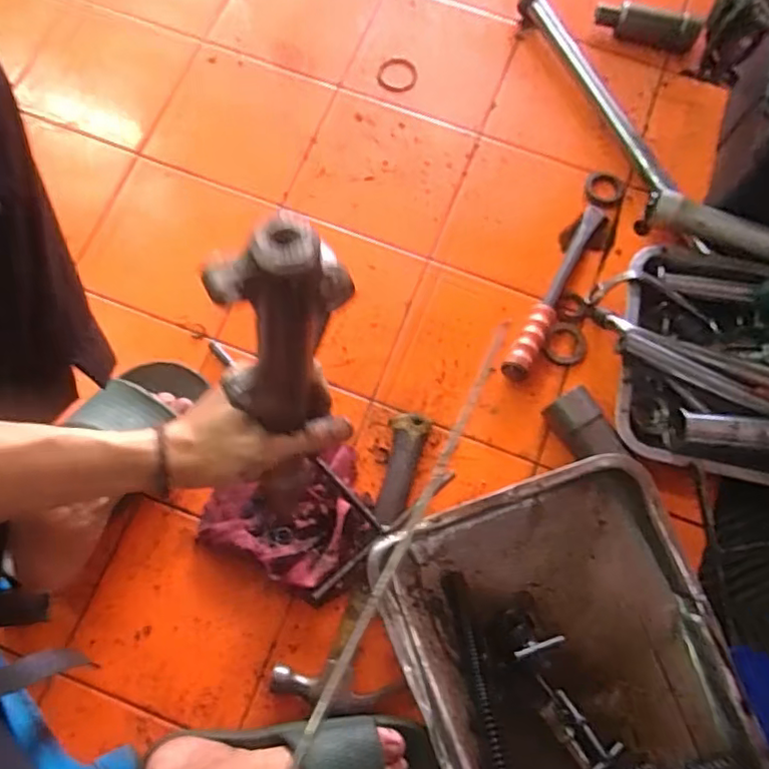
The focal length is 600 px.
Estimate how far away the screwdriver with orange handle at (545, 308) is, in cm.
71.9
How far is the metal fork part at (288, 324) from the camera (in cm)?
34.2
